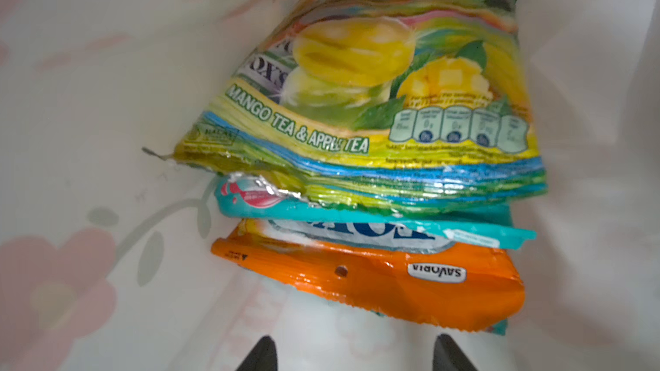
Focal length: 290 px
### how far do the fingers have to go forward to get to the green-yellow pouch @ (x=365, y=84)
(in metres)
In the pointing direction, the distance still to close between the jaws and the green-yellow pouch @ (x=365, y=84) is 0.063 metres.

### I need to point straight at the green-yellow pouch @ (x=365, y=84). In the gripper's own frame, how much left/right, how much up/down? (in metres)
The sideways and vertical offset from the gripper's axis to the green-yellow pouch @ (x=365, y=84) is 0.006 metres right and 0.069 metres up.

